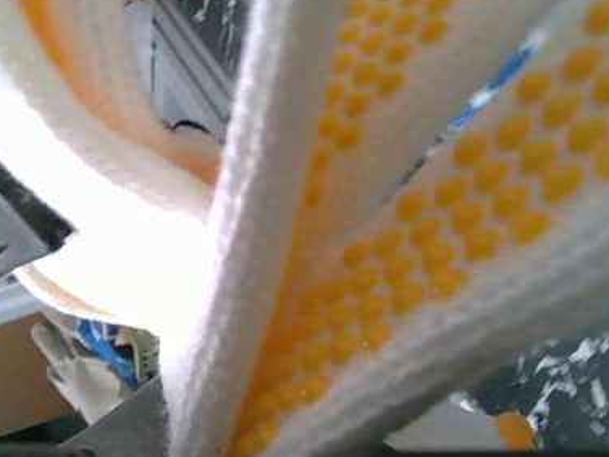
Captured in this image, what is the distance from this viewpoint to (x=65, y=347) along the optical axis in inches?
34.28

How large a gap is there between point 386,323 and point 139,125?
0.126ft

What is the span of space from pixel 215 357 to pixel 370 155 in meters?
0.032

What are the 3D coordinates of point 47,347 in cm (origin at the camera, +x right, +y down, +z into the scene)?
(-37.1, 17.3, 87.7)

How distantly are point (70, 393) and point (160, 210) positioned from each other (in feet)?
2.826

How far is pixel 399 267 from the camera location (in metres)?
0.070

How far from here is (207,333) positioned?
71 millimetres

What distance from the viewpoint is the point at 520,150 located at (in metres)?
0.065

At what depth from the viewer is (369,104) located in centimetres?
8.4

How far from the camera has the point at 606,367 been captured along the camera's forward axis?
0.286 m

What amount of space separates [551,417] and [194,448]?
11.53 inches

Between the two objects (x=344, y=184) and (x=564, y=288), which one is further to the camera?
(x=344, y=184)

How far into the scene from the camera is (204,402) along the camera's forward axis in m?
0.070

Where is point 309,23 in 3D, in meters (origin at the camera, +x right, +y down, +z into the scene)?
(0.000, -0.020, 0.064)

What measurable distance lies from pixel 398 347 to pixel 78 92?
46mm

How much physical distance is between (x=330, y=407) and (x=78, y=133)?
0.042m

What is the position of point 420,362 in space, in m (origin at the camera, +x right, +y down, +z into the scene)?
(0.011, 0.013, 0.064)

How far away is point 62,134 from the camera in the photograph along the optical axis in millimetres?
72

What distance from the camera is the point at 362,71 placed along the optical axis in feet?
0.282
